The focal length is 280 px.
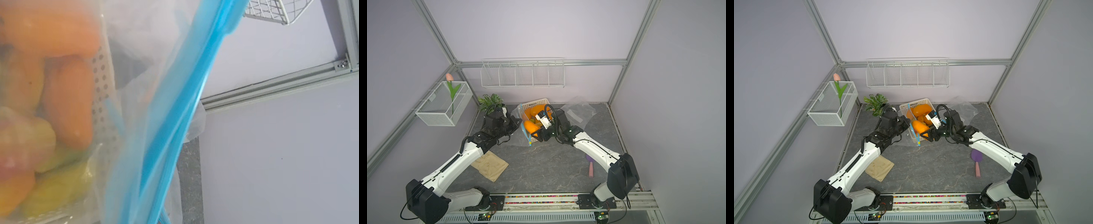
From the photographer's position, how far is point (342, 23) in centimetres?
65.0

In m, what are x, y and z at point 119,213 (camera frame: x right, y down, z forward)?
(-0.020, 0.031, 0.090)

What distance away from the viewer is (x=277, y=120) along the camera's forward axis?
849 millimetres

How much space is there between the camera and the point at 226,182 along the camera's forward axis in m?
0.83

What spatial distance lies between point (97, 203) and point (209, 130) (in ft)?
2.71

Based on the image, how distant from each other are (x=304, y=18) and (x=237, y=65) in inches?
7.10

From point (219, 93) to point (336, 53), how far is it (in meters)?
0.29

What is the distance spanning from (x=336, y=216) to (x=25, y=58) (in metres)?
0.72

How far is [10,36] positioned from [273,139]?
0.72 m

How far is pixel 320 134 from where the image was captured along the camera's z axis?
0.80m

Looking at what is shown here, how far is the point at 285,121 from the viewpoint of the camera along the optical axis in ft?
2.76

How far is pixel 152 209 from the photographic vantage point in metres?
0.11

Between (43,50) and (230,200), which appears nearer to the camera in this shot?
(43,50)

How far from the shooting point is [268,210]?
0.78m

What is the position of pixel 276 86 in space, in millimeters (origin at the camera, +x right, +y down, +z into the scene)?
(247, -65, 860)

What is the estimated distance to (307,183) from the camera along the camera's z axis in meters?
0.77

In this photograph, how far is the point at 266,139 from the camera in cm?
84.1

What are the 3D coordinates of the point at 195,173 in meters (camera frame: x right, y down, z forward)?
(0.035, 0.156, 0.800)

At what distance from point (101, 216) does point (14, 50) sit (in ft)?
0.77
